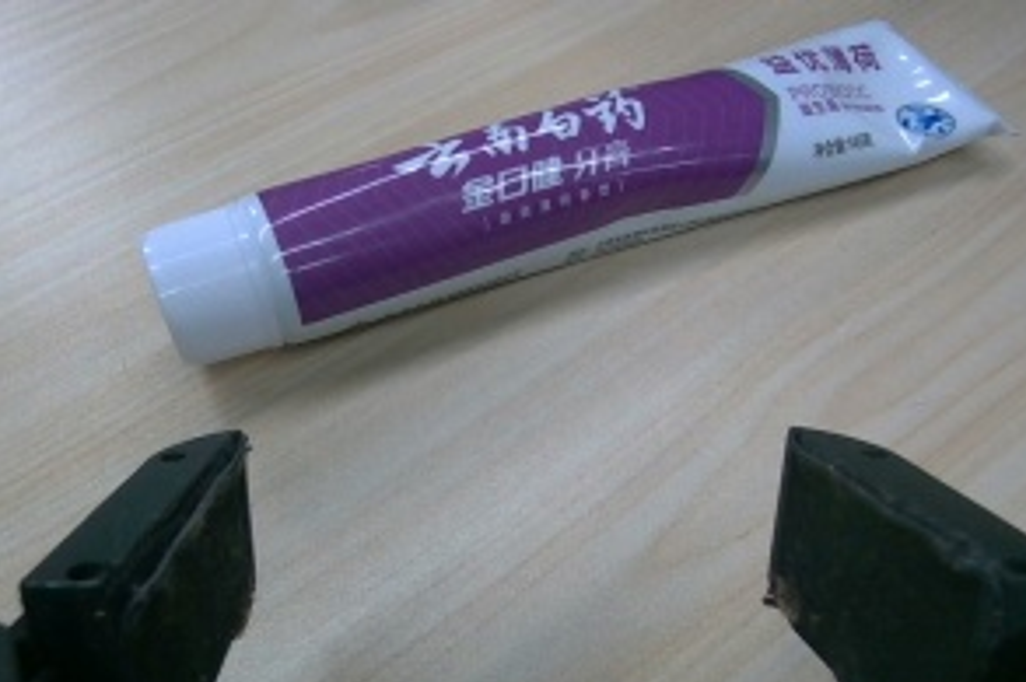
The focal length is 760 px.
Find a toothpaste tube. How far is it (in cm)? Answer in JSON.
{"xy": [611, 169], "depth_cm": 15.2}
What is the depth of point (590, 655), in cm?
12.7
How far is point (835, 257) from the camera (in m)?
0.172
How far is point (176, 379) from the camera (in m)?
0.157
